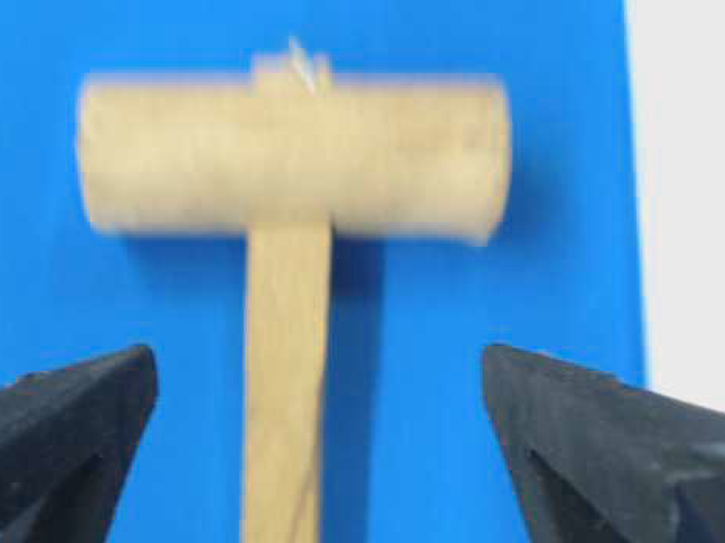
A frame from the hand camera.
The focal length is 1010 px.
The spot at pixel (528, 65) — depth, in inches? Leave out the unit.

12.4

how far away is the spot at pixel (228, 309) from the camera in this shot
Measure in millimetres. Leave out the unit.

280

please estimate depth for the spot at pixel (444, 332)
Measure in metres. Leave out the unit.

0.278

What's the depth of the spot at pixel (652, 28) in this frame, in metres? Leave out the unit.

0.321

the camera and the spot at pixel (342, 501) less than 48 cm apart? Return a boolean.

true

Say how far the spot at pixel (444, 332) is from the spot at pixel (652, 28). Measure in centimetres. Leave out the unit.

12.3

